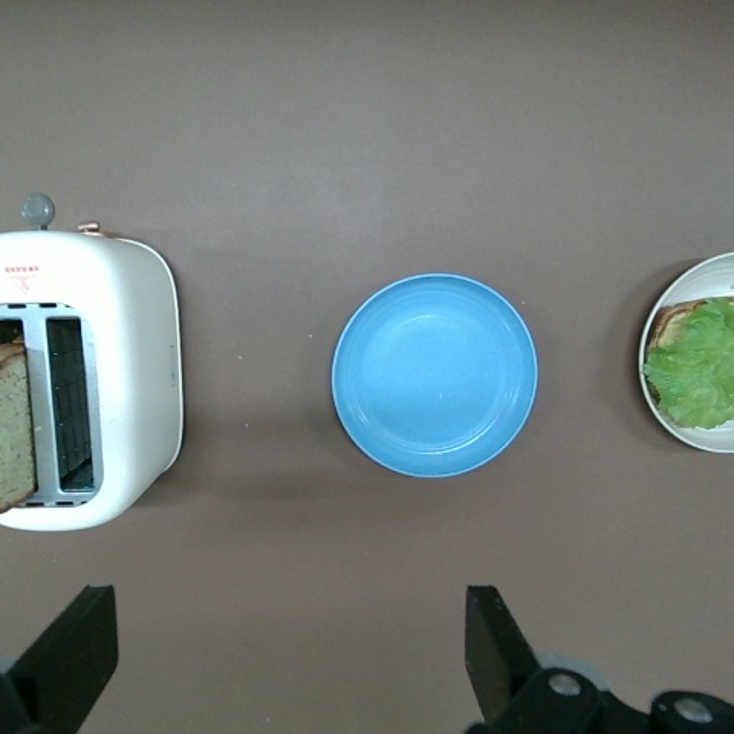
To get the toaster out of the picture by the shortest sideways route, do I slide it right or left? Answer in JSON.
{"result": "left"}

If you push the toaster sideways from its right side, as seen from the camera, does it move away from the gripper or toward the gripper? Answer in JSON.
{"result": "away from the gripper"}

